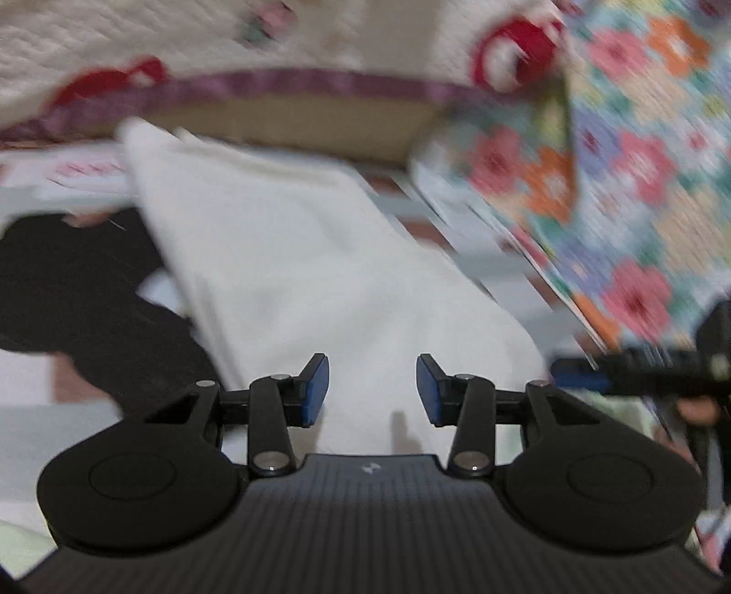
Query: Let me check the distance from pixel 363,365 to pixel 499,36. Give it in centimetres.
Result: approximately 63.0 centimetres
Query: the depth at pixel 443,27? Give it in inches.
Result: approximately 18.1 inches
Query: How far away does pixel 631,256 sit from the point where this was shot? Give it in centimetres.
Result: approximately 55.2 centimetres
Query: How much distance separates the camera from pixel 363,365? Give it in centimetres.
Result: approximately 25.3 centimetres
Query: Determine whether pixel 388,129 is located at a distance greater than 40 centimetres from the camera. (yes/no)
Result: yes
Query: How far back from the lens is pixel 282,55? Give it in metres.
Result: approximately 0.405 metres
